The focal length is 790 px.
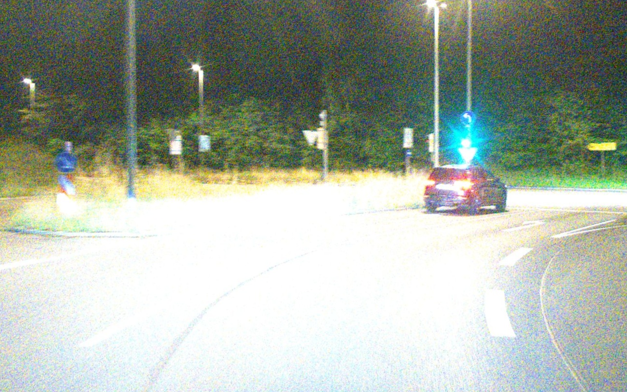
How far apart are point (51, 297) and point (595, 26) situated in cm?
6359

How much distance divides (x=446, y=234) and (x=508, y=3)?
50.2m

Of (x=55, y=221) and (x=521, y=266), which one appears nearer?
(x=521, y=266)

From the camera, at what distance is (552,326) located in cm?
822

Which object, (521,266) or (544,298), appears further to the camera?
(521,266)

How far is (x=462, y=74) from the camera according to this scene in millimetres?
67045

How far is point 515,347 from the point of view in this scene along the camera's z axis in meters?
7.13

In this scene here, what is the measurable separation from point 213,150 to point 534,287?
68.9 m

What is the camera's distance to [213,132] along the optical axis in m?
78.0

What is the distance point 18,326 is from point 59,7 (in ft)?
32.9

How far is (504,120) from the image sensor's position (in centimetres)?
6301

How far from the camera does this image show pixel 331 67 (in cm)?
6721

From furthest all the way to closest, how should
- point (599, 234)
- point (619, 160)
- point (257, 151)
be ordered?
point (257, 151), point (619, 160), point (599, 234)

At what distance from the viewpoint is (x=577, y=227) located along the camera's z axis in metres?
21.8

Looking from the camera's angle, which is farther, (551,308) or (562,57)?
(562,57)

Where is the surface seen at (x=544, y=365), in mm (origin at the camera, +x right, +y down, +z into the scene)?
(1874, 1311, 6476)

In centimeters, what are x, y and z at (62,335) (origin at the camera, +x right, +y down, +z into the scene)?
(-221, 117, 690)

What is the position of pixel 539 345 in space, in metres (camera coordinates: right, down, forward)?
(2.06, 1.30, 7.28)

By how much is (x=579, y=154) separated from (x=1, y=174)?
41995 millimetres

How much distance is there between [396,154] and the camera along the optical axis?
221 feet

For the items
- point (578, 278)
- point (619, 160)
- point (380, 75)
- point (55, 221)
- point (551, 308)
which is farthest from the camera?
point (380, 75)

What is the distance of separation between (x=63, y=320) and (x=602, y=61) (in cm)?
5763

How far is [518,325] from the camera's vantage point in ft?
27.1
